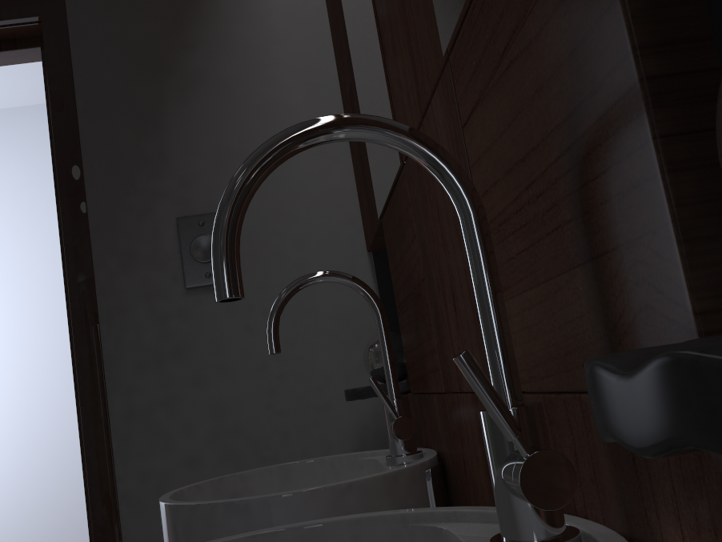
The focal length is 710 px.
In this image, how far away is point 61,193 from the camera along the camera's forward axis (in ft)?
5.17

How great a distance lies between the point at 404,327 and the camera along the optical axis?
1205mm

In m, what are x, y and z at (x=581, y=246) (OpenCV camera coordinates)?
(0.13, -0.01, 0.44)

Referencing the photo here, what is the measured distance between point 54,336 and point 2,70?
1129mm

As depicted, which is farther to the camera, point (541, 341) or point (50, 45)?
point (50, 45)

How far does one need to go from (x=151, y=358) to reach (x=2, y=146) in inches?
85.2

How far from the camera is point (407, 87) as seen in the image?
34.9 inches

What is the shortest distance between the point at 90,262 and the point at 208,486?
647 mm

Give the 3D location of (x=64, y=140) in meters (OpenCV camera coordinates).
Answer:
(-0.67, -0.30, 1.60)

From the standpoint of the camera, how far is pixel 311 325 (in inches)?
61.7

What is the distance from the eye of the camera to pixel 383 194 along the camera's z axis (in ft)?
3.93

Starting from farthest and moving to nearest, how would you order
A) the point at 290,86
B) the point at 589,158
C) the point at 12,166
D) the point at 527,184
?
the point at 12,166 > the point at 290,86 > the point at 527,184 > the point at 589,158

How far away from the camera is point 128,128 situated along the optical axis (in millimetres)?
1614

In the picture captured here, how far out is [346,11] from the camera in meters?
1.32

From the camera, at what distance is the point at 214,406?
60.0 inches

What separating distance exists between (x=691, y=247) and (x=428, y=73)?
1.59 ft

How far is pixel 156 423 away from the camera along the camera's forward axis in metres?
1.51

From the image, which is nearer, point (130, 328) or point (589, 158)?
point (589, 158)

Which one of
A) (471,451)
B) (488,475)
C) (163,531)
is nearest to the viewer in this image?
(488,475)

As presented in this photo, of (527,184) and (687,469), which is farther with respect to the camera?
(527,184)

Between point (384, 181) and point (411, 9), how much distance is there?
0.39 meters

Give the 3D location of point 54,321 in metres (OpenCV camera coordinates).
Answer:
(-1.34, 0.22, 3.07)

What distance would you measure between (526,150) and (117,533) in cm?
131
